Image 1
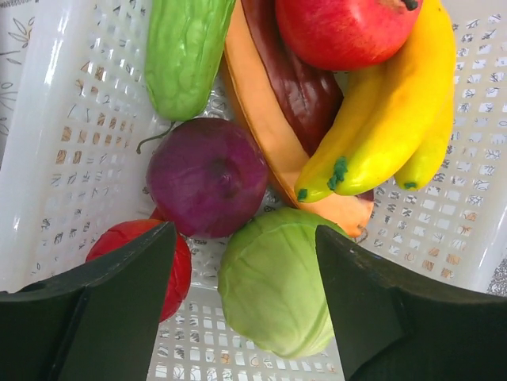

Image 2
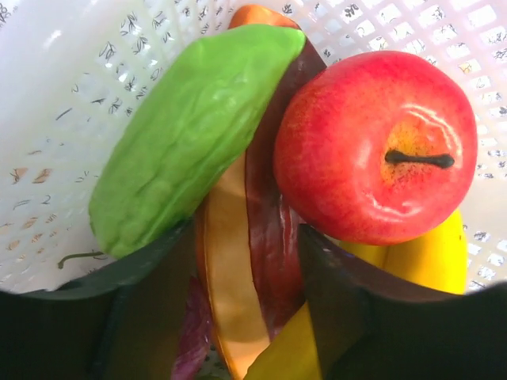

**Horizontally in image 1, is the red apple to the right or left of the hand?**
right

